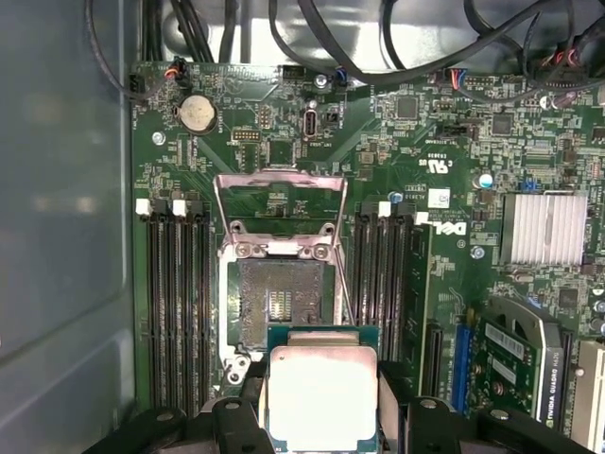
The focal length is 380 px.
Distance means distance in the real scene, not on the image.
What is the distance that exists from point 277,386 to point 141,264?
0.13 m

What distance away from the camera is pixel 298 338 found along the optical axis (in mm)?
150

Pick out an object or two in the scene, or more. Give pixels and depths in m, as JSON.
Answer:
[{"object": "cpu", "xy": [320, 395], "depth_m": 0.146}]

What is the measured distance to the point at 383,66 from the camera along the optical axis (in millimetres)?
232

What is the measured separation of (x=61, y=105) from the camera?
157 mm

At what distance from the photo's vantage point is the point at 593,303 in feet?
0.78

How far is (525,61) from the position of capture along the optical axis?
214 mm

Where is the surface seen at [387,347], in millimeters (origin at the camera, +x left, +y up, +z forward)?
(-54, -72, 235)

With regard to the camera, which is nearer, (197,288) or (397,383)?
(397,383)

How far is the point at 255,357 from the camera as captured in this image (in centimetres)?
23.3

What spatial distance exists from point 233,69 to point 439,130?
12.7cm

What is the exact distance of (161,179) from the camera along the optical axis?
0.22 metres

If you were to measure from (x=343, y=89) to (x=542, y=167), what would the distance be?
0.431ft

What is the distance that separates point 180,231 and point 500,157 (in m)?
0.20

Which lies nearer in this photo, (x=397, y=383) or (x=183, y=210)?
(x=397, y=383)

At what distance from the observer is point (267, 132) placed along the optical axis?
22.3 centimetres

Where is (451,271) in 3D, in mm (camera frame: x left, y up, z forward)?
(-94, -25, 234)

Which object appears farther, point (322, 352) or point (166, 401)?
point (166, 401)
